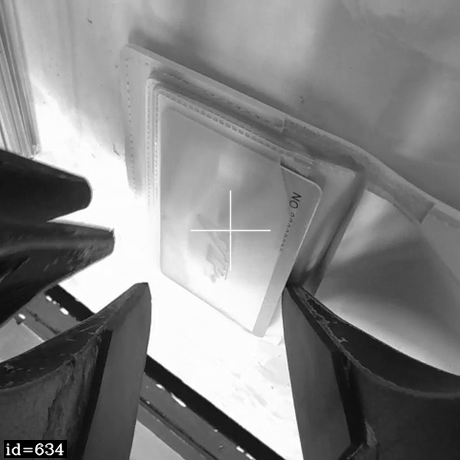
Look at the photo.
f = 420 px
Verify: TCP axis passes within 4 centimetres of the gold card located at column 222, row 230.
Yes

